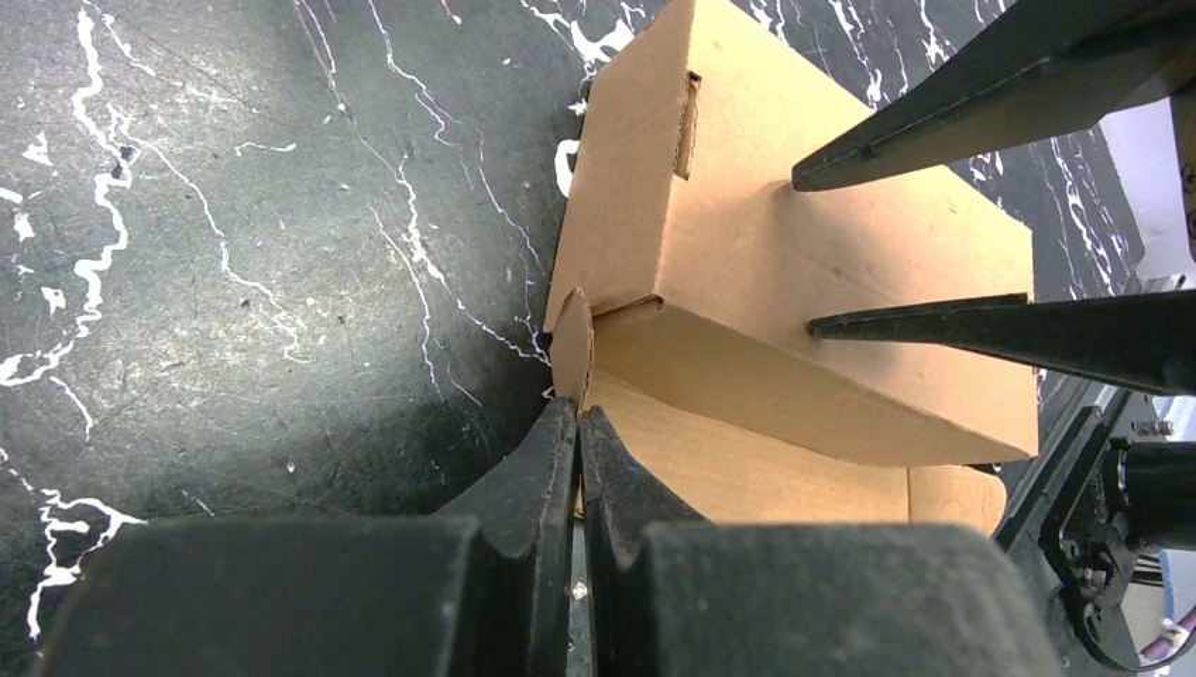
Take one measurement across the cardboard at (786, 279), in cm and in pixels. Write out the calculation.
Real size: about 18.1 cm
Endpoints: (584, 125), (1019, 458)
Size in pixels = sqrt((1019 - 584)^2 + (458 - 125)^2) = 548 px
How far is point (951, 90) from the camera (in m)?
0.117
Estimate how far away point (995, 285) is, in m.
0.216
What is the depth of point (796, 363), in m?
0.154
